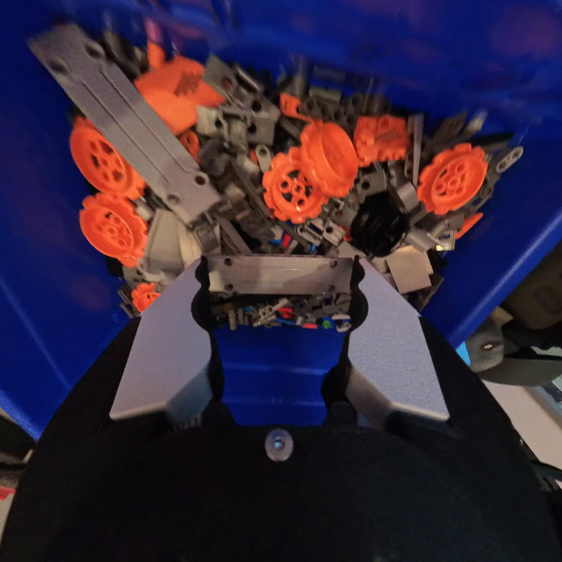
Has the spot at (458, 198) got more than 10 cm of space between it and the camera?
yes

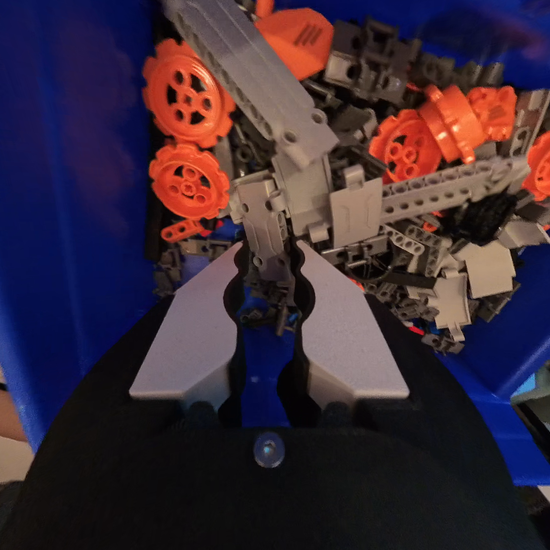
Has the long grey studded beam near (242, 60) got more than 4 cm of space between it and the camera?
yes

